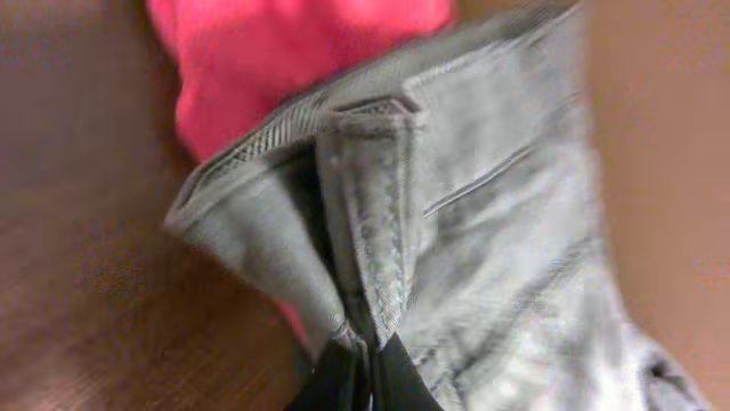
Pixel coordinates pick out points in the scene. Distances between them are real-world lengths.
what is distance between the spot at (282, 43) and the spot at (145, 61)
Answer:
0.051 m
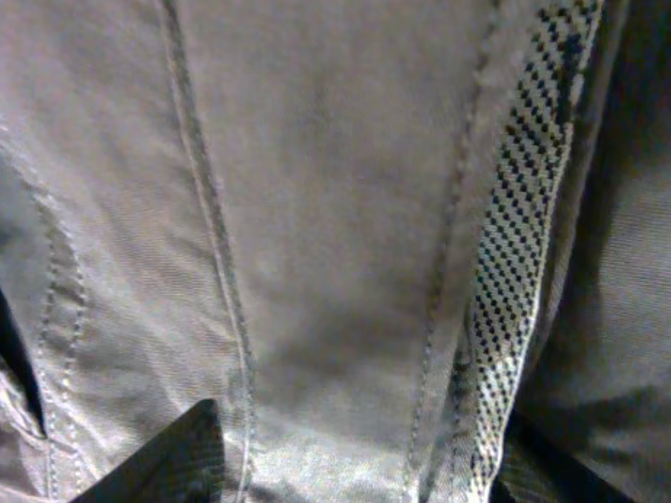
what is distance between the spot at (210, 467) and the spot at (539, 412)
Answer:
0.060 m
